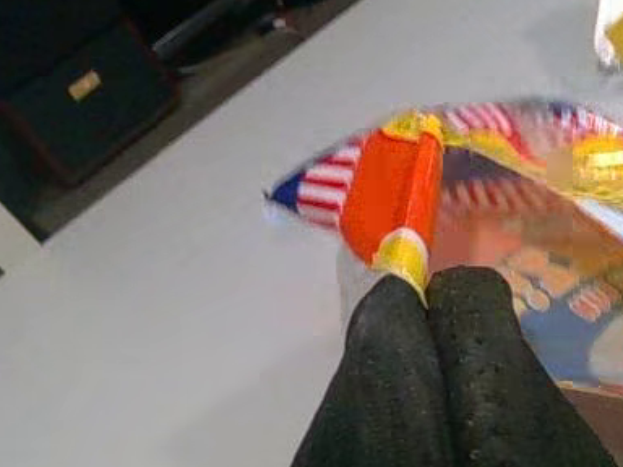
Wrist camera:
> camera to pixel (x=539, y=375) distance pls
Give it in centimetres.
Around 6.8 cm
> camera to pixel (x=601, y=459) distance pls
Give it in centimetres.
Around 6.1 cm
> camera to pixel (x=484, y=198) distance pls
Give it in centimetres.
Around 13.6 cm
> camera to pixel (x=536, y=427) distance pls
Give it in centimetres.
Around 6.1 cm
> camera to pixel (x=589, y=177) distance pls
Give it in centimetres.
Around 15.1 cm
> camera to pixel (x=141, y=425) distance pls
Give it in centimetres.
Around 24.2 cm
